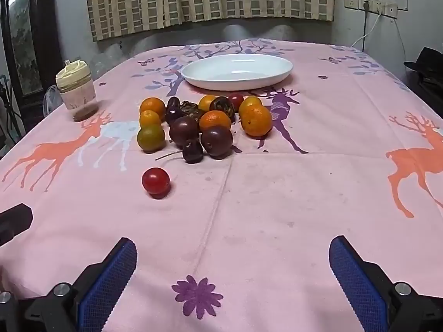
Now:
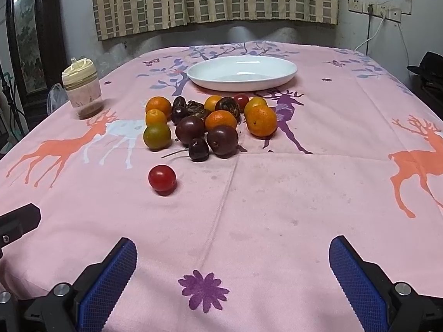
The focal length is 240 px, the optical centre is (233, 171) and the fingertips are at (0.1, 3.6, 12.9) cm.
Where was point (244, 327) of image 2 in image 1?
out of view
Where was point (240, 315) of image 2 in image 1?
[234, 322]
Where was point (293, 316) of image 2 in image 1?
[288, 322]
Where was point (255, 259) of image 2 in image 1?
[250, 263]
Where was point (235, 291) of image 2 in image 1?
[229, 297]
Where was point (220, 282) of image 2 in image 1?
[214, 287]
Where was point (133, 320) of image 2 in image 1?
[127, 327]
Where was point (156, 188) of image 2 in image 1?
[149, 191]
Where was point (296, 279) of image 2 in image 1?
[291, 284]
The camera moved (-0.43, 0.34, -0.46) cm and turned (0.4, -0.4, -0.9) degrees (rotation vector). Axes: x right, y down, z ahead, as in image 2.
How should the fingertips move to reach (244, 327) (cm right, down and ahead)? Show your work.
Same point in image 1: out of view, so can't triangulate
Depth ≈ 12.9 cm
Right of the camera ≈ 0.7 cm
Down from the camera ≈ 9.9 cm
From the fingertips = (right, down, depth) − fingertips = (0.7, 9.9, 12.9) − (0.1, 3.6, 12.9) = (0.6, 6.3, 0.0) cm
Is that point where the fingertips would close? no
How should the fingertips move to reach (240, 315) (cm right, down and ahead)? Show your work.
Same point in image 1: (234, 322)
Lens distortion: too large to triangulate
Depth ≈ 13.6 cm
Right of the camera ≈ 0.4 cm
Down from the camera ≈ 9.4 cm
From the fingertips = (right, down, depth) − fingertips = (0.4, 9.4, 13.6) − (0.1, 3.6, 12.9) = (0.3, 5.8, 0.7) cm
Is that point where the fingertips would close? no
